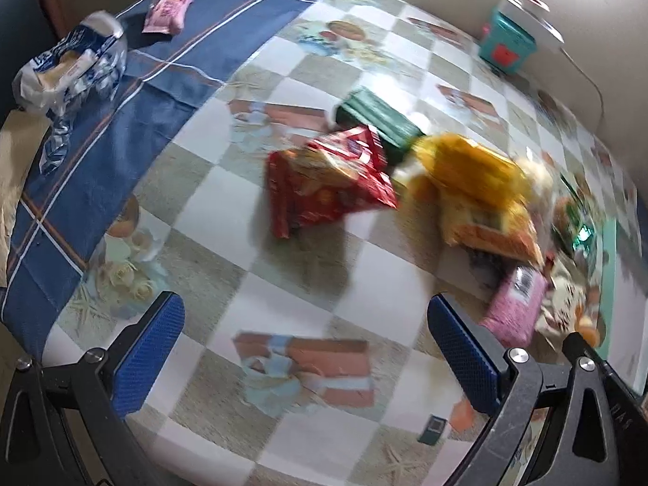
In the photo, the red snack packet seen at [324, 180] appears, relative to the pink packet seen at [165, 19], more to the right.
Vertical direction in the photo, the red snack packet seen at [324, 180] to the pink packet seen at [165, 19]: up.
